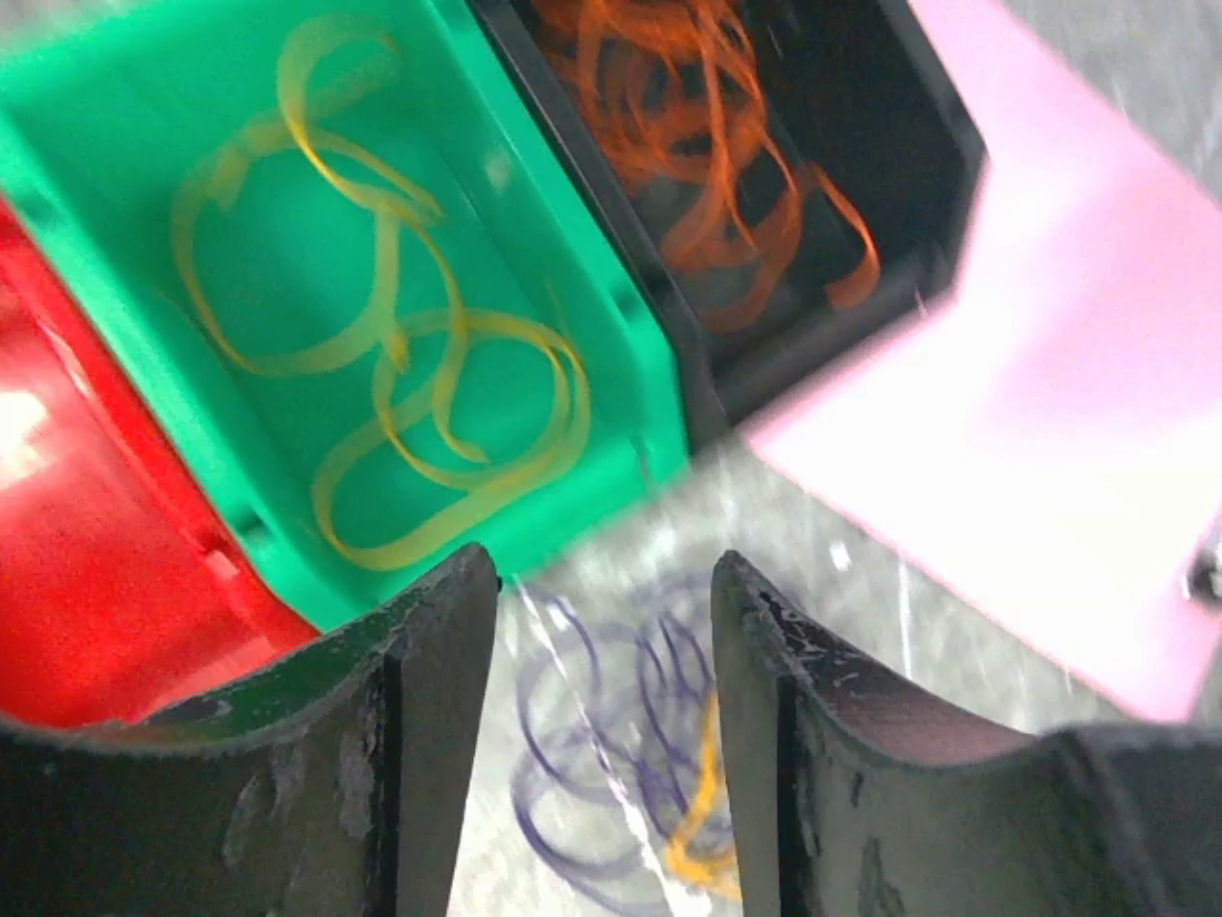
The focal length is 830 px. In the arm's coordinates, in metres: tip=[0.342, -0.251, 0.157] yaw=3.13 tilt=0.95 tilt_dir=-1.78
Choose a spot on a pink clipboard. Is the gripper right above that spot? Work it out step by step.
Pink clipboard: at (1028, 438)
Where the gripper would land: (525, 533)
Offset right in the image ≈ 0.217 m
Offset up in the image ≈ 0.038 m
Image right, in the arm's axes = (cos(yaw), sin(yaw)) = (cos(3.13), sin(3.13)) = (-1.000, 0.012)
Image up, in the arm's axes = (-sin(yaw), cos(yaw)) = (-0.012, -1.000)
Move = offset right × image right + offset up × image up = 0.217 × (-1.000, 0.012) + 0.038 × (-0.012, -1.000) = (-0.217, -0.035) m
Goal = tip + move = (0.342, -0.251) + (-0.217, -0.035) = (0.125, -0.286) m
Distance to move = √((-0.217)² + (-0.035)²) = 0.220 m
Lined up (within 0.02 m)? 0.220 ≥ 0.02, so no
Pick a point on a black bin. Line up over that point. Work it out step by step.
Black bin: at (871, 123)
Where the gripper would land: (525, 533)
Offset right in the image ≈ 0.111 m
Offset up in the image ≈ 0.136 m
Image right, in the arm's axes = (cos(yaw), sin(yaw)) = (cos(3.13), sin(3.13)) = (-1.000, 0.012)
Image up, in the arm's axes = (-sin(yaw), cos(yaw)) = (-0.012, -1.000)
Move = offset right × image right + offset up × image up = 0.111 × (-1.000, 0.012) + 0.136 × (-0.012, -1.000) = (-0.113, -0.135) m
Goal = tip + move = (0.342, -0.251) + (-0.113, -0.135) = (0.229, -0.386) m
Distance to move = √((-0.113)² + (-0.135)²) = 0.176 m
Lined up to begin with (within 0.02 m)? 0.176 ≥ 0.02, so no
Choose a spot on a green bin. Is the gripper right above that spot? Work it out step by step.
Green bin: at (94, 113)
Where the gripper would land: (525, 533)
Offset right in the image ≈ -0.115 m
Offset up in the image ≈ 0.109 m
Image right, in the arm's axes = (cos(yaw), sin(yaw)) = (cos(3.13), sin(3.13)) = (-1.000, 0.012)
Image up, in the arm's axes = (-sin(yaw), cos(yaw)) = (-0.012, -1.000)
Move = offset right × image right + offset up × image up = -0.115 × (-1.000, 0.012) + 0.109 × (-0.012, -1.000) = (0.114, -0.110) m
Goal = tip + move = (0.342, -0.251) + (0.114, -0.110) = (0.456, -0.361) m
Distance to move = √(0.114² + (-0.110)²) = 0.158 m
Lined up (within 0.02 m)? 0.158 ≥ 0.02, so no
